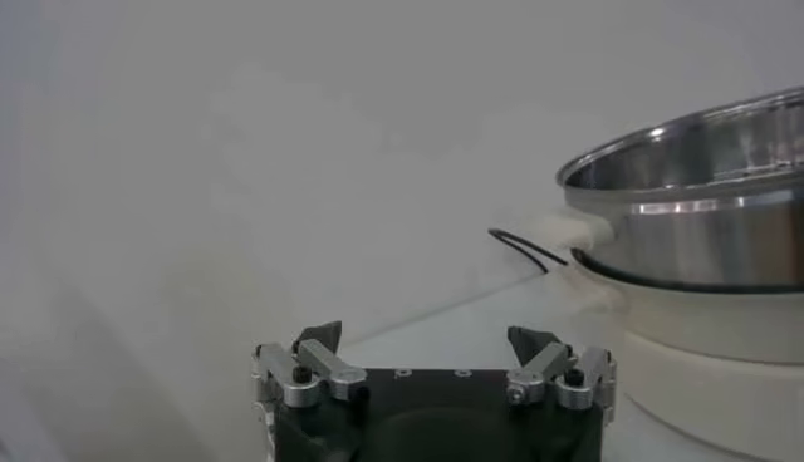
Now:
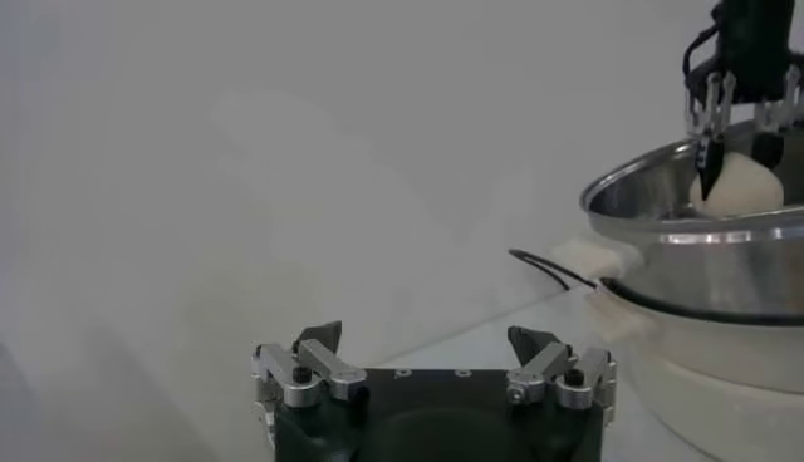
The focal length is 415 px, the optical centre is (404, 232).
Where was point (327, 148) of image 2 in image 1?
[306, 122]
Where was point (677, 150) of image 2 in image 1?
[653, 133]
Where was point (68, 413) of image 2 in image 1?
[34, 388]
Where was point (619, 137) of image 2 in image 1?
[601, 121]
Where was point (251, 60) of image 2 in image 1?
[229, 28]
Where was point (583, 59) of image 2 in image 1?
[568, 41]
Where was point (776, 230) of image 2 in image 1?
[740, 198]
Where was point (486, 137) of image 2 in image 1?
[469, 116]
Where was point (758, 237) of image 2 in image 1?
[723, 206]
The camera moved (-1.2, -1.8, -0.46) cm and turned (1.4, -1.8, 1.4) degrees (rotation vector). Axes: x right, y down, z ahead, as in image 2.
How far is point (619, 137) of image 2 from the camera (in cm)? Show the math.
In image 1: (601, 121)
Lens distortion: small
Without the rotation = (601, 121) rotated by (-1.4, 1.8, -1.4) degrees = (613, 125)
Shift in y = 125 - 137 = -12 px
Pixels from centre = 125 - 232 = -107 px
Depth = (focal length * move down - pixels from centre * move ahead) / shift = (415 * (-1.8) - (-107) * (-0.46)) / (-12) = (-747 - 49.22) / (-12) = -796.22 / (-12) = 66.4 cm
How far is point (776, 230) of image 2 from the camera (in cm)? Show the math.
In image 1: (740, 198)
Lens distortion: small
Without the rotation = (740, 198) rotated by (-1.4, 1.8, -1.4) degrees = (761, 199)
Shift in y = 199 - 230 = -31 px
Pixels from centre = 199 - 232 = -33 px
Depth = (focal length * move down - pixels from centre * move ahead) / shift = (415 * (-1.8) - (-33) * (-0.46)) / (-31) = (-747 - 15.18) / (-31) = -762.18 / (-31) = 24.6 cm
